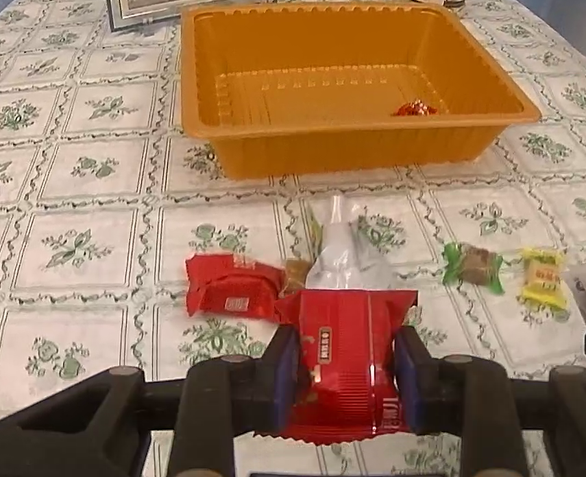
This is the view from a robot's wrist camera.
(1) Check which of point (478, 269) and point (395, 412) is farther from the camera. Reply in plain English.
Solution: Between point (478, 269) and point (395, 412), the greater distance from the camera belongs to point (478, 269).
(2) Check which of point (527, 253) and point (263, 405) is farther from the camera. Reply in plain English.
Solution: Between point (527, 253) and point (263, 405), the greater distance from the camera belongs to point (527, 253).
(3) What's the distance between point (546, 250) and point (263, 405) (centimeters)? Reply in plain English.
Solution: Point (546, 250) and point (263, 405) are 30.8 cm apart.
